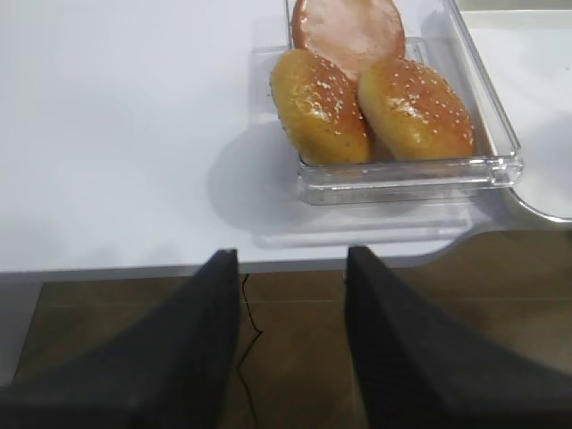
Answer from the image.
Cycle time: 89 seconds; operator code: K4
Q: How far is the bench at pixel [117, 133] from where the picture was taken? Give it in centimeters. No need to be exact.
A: In camera coordinates, the bench at pixel [117, 133] has a depth of 35cm.
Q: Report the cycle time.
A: 89 seconds
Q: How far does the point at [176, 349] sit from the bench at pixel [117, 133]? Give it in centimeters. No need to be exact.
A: The straight-line distance between the bench at pixel [117, 133] and the point at [176, 349] is 31cm.
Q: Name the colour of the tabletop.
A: White
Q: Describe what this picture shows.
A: A clear container holding seeded buns and a round reddish-brown item sits on a pale surface, with two dark, blurry gripper fingers in the foreground.
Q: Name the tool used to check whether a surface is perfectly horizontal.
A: A spirit level
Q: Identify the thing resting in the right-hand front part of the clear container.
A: It is a golden-brown bread bun with a seeded top.
